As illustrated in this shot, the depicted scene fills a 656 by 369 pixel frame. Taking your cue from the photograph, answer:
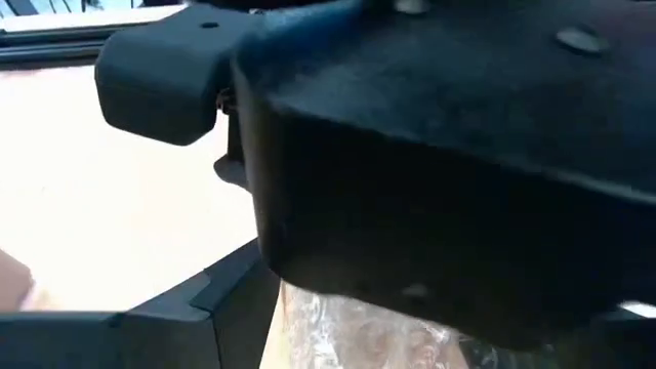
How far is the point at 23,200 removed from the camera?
0.824 ft

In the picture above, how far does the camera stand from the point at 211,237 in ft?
0.724

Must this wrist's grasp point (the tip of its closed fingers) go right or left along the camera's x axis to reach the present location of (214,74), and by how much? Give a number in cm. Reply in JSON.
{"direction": "left", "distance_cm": 4.2}

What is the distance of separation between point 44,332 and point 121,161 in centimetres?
28.3

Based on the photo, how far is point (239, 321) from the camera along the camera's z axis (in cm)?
6.6

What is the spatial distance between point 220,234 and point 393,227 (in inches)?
7.74

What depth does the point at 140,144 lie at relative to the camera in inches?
11.38

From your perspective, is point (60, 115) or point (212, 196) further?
point (60, 115)

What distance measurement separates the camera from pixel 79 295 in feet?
0.646

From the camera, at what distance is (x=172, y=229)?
227 millimetres

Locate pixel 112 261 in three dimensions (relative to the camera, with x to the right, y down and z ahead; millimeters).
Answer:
(-141, 47, 212)

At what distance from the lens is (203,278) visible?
7.1cm

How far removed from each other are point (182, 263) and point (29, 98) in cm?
30.1

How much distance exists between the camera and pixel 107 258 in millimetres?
213

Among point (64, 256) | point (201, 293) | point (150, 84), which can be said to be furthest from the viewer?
point (64, 256)

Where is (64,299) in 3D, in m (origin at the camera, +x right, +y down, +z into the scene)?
(-0.159, 0.067, 0.196)

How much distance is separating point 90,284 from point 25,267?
0.051m

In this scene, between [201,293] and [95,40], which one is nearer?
[201,293]

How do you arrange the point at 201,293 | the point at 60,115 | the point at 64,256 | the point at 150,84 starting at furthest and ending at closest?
1. the point at 60,115
2. the point at 64,256
3. the point at 150,84
4. the point at 201,293

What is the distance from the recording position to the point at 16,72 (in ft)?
1.275

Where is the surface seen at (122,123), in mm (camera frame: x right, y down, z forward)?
(-61, -19, 97)

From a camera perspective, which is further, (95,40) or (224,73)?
(95,40)

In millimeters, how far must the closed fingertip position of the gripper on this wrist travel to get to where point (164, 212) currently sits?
181

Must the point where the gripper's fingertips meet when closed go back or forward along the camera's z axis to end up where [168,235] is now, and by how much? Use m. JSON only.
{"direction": "forward", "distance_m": 0.114}

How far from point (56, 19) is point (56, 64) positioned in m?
0.111

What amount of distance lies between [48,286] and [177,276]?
0.080 m

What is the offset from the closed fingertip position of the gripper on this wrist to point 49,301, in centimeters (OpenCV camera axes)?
(-17.8, 4.9, 8.6)
